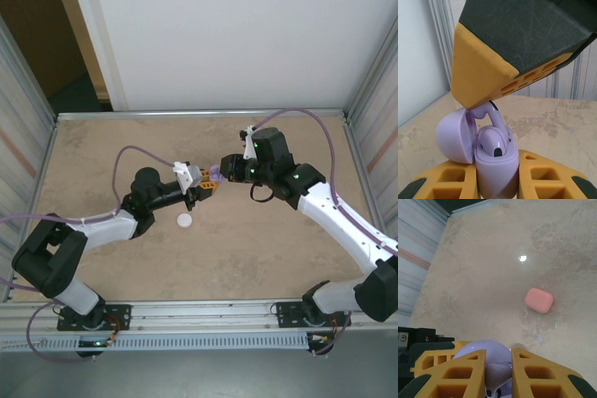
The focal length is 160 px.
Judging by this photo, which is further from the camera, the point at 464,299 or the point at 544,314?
the point at 464,299

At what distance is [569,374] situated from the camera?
6.3 centimetres

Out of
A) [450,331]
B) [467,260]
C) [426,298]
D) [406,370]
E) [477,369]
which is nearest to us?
[477,369]

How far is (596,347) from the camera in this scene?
0.275m

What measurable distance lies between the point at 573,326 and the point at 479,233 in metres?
0.431

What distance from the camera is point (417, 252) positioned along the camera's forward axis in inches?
27.81

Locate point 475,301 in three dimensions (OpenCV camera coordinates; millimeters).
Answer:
(-63, 8, 473)

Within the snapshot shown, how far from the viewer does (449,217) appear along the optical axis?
0.726 meters

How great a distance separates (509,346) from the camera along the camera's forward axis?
0.370m

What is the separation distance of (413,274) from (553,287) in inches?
23.91

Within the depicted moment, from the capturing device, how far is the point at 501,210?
1.750 ft

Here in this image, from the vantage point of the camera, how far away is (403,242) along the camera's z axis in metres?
0.659

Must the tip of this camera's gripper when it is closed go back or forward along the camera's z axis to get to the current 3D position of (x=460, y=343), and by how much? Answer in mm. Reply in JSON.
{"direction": "forward", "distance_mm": 35}

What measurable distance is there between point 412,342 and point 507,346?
245 millimetres

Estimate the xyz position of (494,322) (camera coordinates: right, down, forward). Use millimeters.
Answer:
(-8, 61, 414)

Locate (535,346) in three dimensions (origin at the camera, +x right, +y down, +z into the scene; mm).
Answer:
(78, 100, 336)

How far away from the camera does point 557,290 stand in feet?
1.127

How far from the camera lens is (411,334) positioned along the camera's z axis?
16.4 cm

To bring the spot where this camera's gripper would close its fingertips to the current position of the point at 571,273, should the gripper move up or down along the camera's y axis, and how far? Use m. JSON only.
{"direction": "up", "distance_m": 0.087}

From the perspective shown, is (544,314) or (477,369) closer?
(477,369)

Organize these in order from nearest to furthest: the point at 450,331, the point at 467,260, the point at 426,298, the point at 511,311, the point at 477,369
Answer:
the point at 477,369 < the point at 511,311 < the point at 450,331 < the point at 467,260 < the point at 426,298

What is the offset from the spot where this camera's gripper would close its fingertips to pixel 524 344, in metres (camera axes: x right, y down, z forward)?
(0.057, 0.064, 0.257)

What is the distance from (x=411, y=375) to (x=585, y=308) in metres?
0.296

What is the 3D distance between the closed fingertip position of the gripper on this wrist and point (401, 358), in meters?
0.092

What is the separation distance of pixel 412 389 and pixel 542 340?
30.6cm

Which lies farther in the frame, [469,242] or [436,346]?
[469,242]

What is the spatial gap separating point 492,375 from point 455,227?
0.689 metres
